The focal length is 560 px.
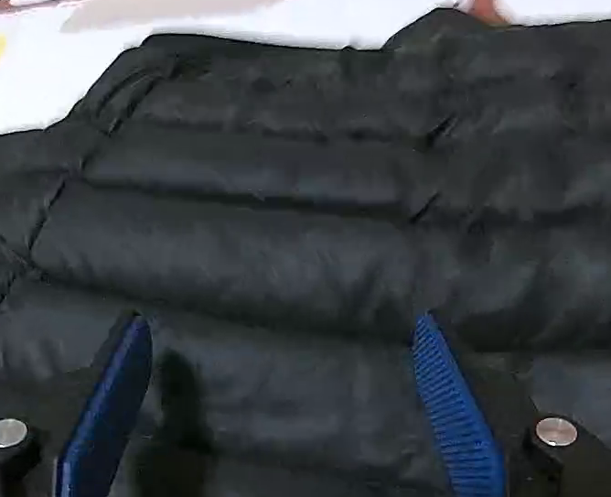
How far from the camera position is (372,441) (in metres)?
0.120

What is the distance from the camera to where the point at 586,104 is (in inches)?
6.96

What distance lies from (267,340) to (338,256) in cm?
2.8

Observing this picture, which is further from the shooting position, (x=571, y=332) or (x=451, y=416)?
(x=571, y=332)

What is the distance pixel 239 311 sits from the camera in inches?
5.76

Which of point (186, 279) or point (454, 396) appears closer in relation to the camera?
point (454, 396)

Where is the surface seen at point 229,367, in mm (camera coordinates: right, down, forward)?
(-18, 29, 133)

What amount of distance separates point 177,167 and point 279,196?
35mm

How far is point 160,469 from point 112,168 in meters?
0.101

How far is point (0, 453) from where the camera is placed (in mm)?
65

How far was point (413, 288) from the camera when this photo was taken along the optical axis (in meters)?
0.139

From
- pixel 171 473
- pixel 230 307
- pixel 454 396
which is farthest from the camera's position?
pixel 230 307

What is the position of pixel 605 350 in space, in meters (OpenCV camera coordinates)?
(0.074, 0.027, 0.126)

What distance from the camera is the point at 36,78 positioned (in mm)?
305

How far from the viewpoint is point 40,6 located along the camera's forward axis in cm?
38.8

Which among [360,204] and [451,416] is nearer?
[451,416]

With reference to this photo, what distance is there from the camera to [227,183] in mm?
169

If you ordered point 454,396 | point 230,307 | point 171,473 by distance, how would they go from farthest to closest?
1. point 230,307
2. point 171,473
3. point 454,396

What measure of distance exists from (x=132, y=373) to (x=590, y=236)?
117mm

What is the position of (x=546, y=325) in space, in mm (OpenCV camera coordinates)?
(59, 20, 130)

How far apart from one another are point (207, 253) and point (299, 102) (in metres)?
0.068

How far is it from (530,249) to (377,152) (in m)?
0.056

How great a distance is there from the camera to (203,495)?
11.6cm
